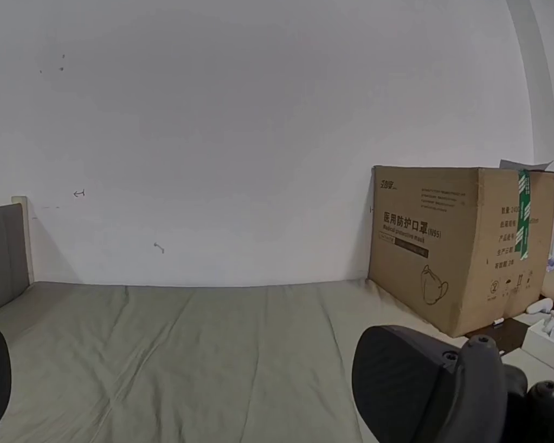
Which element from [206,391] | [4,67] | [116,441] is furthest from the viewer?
[4,67]

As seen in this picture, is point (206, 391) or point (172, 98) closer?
point (206, 391)

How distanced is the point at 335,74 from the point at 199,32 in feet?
1.998

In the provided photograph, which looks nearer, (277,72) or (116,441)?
(116,441)

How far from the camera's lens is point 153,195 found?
1.128 metres

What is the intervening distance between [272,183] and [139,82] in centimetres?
67.8

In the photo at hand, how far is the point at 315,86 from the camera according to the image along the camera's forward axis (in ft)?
4.032

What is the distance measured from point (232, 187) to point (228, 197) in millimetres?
46

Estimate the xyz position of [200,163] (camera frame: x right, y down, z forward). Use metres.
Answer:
(-0.294, -0.227, 1.157)

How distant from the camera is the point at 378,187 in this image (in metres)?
1.333

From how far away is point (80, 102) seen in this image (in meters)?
0.984

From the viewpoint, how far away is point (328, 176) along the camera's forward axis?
4.271 ft

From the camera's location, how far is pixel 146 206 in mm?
1127

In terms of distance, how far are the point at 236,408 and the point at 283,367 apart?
18.5 centimetres

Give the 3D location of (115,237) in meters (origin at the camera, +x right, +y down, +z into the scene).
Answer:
(-0.636, 0.076, 1.114)

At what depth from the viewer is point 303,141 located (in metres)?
1.250

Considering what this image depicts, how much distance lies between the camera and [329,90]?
1247 millimetres

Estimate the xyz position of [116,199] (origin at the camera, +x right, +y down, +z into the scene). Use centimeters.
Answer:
(-62.3, -8.2, 109.1)

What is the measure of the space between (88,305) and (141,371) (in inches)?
17.82

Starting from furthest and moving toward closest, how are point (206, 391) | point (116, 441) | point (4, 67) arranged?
point (4, 67), point (206, 391), point (116, 441)

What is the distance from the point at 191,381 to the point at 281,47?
123.5 cm

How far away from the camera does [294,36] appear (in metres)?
1.175

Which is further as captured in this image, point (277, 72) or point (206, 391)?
point (277, 72)
